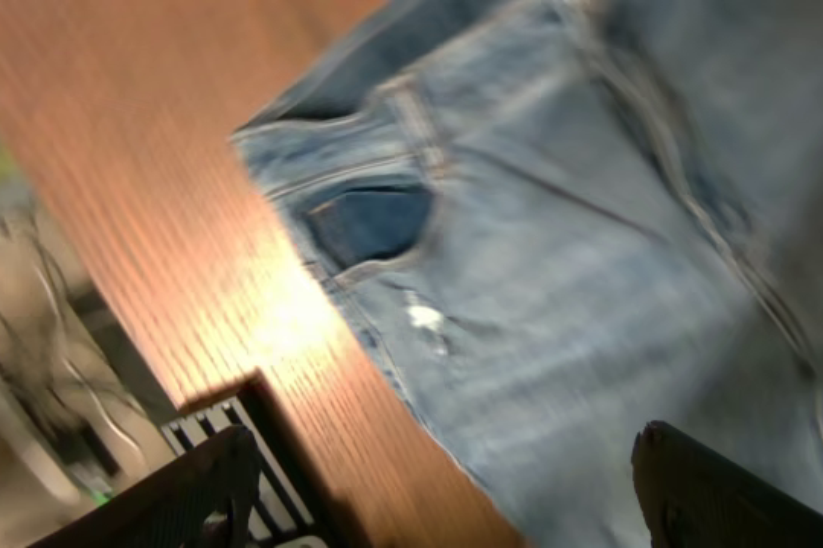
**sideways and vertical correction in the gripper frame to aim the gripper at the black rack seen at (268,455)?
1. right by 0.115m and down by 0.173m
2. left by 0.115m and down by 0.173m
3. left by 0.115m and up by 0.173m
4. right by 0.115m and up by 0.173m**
2

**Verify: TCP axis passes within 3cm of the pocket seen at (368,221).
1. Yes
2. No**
2

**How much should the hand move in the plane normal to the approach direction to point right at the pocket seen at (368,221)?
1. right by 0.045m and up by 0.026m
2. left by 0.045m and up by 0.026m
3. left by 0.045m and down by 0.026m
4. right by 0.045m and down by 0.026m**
3

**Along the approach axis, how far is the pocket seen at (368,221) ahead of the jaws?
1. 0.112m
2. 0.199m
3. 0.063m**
2

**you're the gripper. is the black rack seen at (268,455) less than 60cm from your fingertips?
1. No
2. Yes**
2

